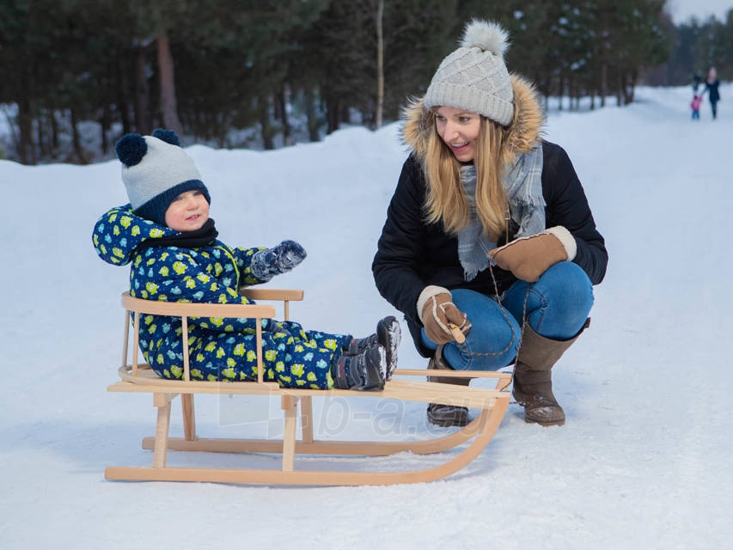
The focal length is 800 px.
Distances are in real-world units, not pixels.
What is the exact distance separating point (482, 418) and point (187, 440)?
3.50ft

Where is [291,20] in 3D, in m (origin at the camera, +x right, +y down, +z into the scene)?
(-1.41, -4.80, 15.04)

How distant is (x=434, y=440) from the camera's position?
2802mm

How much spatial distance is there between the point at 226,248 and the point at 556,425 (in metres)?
1.39

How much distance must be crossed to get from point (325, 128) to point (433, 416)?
77.8 feet

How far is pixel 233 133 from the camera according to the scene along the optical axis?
2349cm

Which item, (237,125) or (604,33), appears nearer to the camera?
(237,125)

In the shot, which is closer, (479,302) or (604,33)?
(479,302)

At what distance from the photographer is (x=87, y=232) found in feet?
21.4

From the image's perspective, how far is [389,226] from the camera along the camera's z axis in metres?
3.05

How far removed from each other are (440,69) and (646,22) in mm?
34756

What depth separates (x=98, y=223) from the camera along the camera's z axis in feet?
8.91

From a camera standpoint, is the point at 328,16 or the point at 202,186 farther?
the point at 328,16

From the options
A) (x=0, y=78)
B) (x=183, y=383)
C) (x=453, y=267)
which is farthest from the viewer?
(x=0, y=78)

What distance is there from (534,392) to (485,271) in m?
0.50

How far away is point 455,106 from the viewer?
9.12 ft

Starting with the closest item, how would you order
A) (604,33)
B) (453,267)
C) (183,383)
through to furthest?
(183,383), (453,267), (604,33)

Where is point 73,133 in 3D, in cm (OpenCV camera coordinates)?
(-757, -365, 2054)

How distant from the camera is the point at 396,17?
19.4 m

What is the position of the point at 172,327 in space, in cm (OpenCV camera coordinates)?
(-65, 18, 265)

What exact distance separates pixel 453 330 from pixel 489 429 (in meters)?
0.35

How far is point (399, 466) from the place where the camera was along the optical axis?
2.67 meters

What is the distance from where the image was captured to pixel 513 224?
2.97 m
